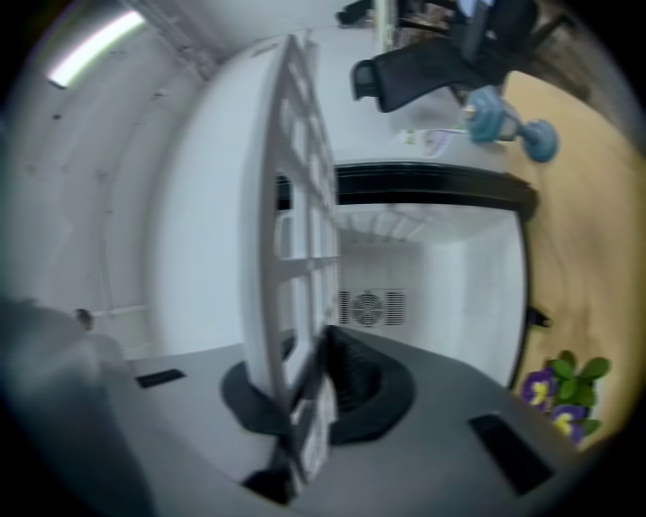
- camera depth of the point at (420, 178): 159 mm
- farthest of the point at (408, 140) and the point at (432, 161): The point at (408, 140)
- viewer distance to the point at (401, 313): 357 mm
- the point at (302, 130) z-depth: 79 mm
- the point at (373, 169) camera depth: 170 mm
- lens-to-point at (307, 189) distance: 79 mm
